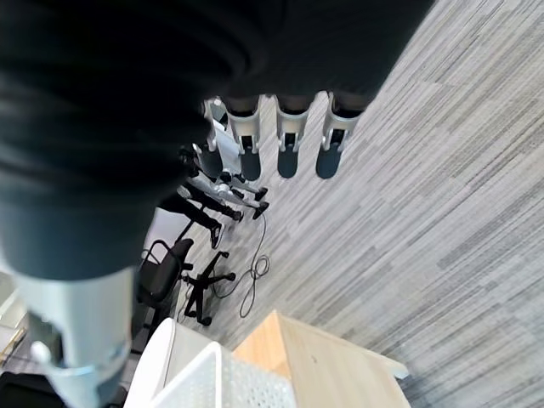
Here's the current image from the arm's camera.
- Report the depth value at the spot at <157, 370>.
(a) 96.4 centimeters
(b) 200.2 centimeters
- (a) 96.4 centimeters
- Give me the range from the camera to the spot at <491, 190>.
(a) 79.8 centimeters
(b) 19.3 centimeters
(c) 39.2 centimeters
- (a) 79.8 centimeters
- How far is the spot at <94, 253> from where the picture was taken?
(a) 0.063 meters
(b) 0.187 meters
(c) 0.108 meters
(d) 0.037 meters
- (a) 0.063 meters
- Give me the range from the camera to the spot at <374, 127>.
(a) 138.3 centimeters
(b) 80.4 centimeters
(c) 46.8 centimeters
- (a) 138.3 centimeters
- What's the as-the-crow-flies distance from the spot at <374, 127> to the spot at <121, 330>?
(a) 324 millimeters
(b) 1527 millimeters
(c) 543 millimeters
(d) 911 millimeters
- (b) 1527 millimeters
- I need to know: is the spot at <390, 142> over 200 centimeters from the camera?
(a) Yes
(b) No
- (b) No
